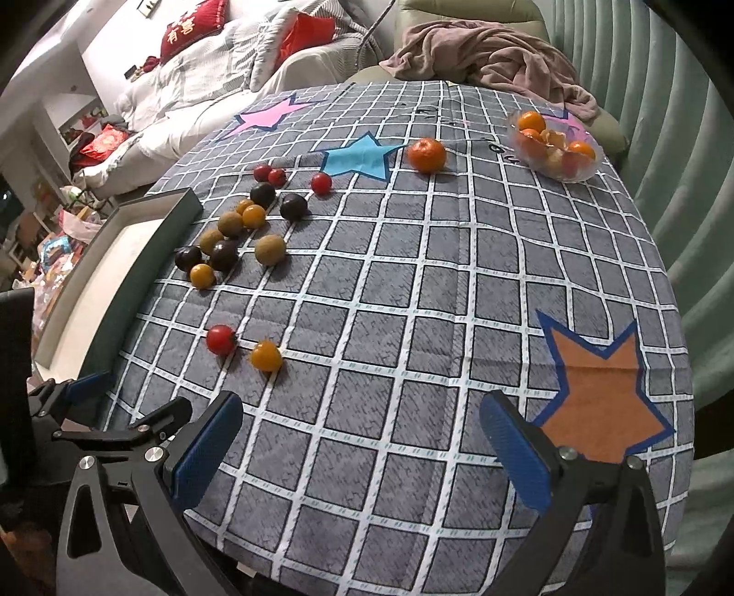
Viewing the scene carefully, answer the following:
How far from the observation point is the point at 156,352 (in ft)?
0.643

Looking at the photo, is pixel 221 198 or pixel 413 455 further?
pixel 221 198

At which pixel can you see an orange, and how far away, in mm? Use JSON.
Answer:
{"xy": [427, 155], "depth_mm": 237}

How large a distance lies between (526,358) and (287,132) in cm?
43.3

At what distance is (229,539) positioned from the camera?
0.386ft

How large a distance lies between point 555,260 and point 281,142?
38.2 cm

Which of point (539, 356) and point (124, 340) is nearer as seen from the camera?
point (539, 356)

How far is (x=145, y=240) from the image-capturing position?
0.926ft

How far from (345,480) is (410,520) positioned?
0.139 ft

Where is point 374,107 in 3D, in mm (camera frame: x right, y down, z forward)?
(24, -343, 380)

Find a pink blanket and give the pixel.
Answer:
(486, 60)

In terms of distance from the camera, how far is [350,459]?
0.141m

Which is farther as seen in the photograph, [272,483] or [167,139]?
[167,139]

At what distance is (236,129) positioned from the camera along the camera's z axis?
436 millimetres

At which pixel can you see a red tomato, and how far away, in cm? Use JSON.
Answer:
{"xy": [220, 339], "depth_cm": 17.4}

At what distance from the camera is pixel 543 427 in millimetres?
129

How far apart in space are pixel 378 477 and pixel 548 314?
0.152 meters

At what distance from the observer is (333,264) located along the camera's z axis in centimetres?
20.9

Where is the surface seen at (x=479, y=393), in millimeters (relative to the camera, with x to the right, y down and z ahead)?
(69, 46, 147)

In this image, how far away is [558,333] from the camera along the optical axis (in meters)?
0.156

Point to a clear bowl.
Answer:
(555,145)
